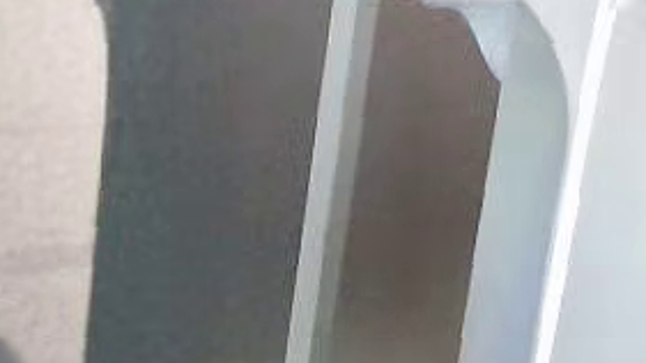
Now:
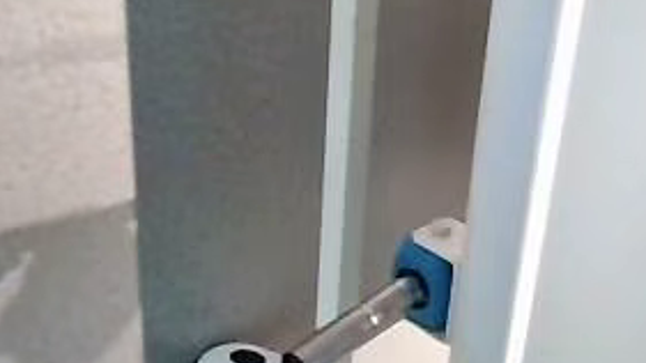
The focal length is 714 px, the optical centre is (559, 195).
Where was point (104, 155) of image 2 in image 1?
out of view
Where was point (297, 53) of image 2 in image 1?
[261, 254]
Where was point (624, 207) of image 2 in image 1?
out of view
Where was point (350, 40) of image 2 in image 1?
[320, 247]
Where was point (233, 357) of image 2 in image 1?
out of view
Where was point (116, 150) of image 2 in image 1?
out of view
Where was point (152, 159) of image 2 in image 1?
out of view
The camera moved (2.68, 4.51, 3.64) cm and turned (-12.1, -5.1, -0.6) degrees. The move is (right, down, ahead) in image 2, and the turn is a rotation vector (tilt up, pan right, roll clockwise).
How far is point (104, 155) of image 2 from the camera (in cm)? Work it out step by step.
In image 1: out of view, so can't triangulate
Depth by eye ≈ 65.6 cm
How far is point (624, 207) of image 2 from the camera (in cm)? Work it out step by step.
In image 1: out of view, so can't triangulate
Depth by eye ≈ 30.9 cm
